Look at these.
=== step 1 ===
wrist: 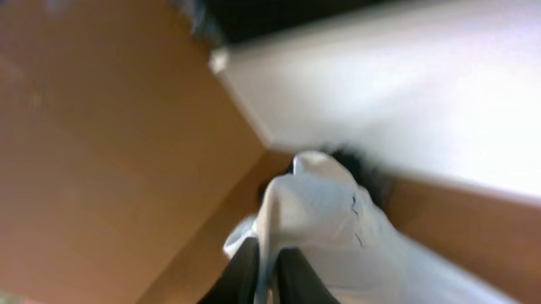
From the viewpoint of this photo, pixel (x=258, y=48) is 716 millimetres away.
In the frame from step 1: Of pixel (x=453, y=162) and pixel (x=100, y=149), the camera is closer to pixel (x=453, y=162).
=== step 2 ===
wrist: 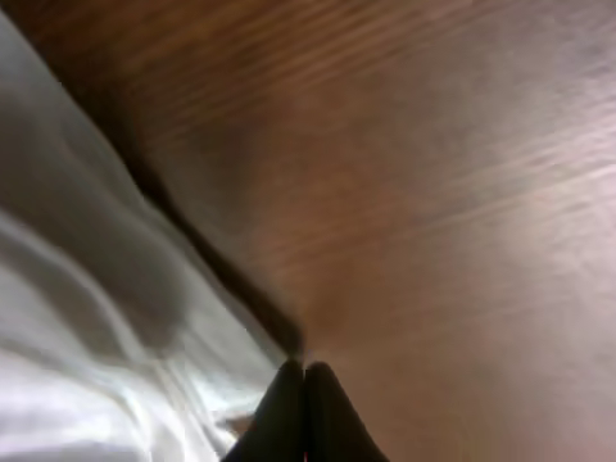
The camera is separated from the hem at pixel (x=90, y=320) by 96 millimetres.
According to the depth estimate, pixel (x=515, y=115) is 68 millimetres from the camera.
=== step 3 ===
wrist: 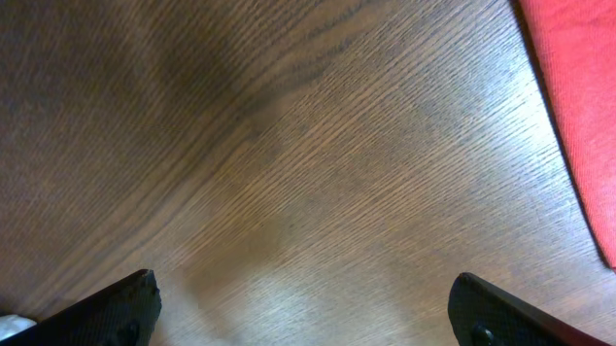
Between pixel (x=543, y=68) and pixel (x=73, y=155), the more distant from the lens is pixel (x=73, y=155).
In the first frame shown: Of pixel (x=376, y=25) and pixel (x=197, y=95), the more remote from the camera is pixel (x=197, y=95).
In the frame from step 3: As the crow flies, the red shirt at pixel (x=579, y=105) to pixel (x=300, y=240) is 157 millimetres.
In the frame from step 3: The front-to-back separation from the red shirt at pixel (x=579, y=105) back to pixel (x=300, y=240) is 58 millimetres.
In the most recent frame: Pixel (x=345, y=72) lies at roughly 145 millimetres from the camera.
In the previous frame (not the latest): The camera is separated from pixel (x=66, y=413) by 119 millimetres.
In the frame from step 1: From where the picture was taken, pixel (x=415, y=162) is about 640 millimetres away.
